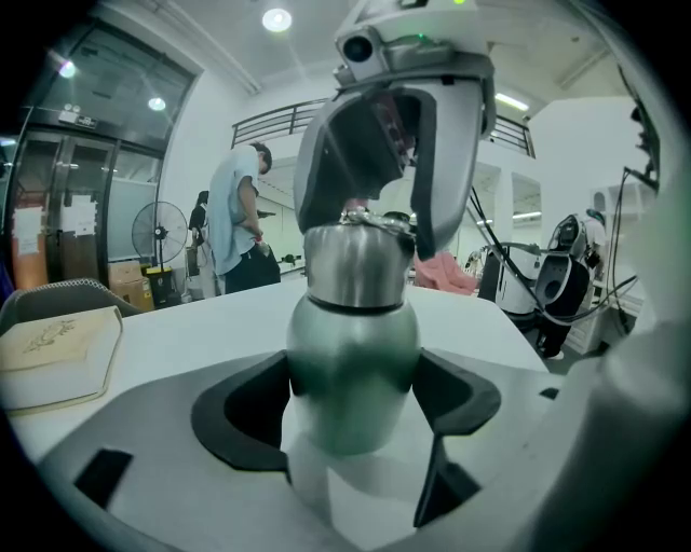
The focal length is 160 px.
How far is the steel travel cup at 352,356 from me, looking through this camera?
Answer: Roughly 7 cm
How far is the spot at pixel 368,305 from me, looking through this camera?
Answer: Roughly 7 cm
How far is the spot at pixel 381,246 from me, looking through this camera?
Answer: Roughly 6 cm
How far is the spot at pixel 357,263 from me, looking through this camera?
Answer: Roughly 6 cm
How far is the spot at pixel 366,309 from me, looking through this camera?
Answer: Roughly 7 cm
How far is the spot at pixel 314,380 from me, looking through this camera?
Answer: Roughly 7 cm
